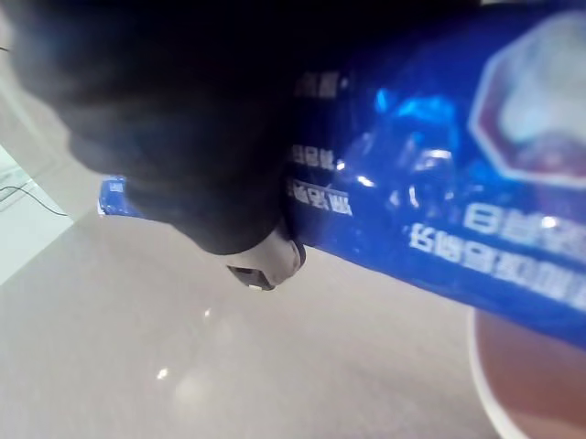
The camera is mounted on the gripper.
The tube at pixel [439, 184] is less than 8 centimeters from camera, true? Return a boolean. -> true
